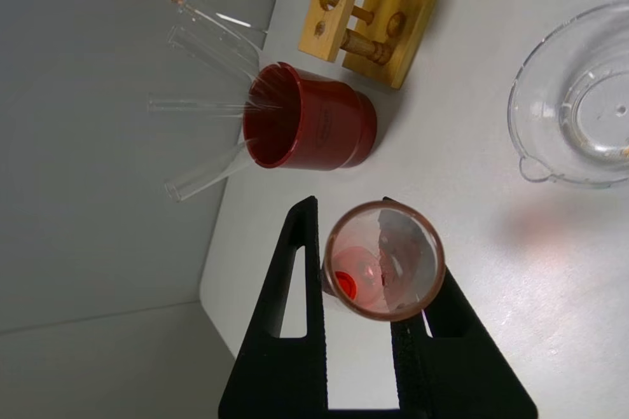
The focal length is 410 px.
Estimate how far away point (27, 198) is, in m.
0.432
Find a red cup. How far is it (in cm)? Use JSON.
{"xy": [311, 134], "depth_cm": 30.5}
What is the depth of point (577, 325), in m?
0.247
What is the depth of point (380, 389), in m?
0.367
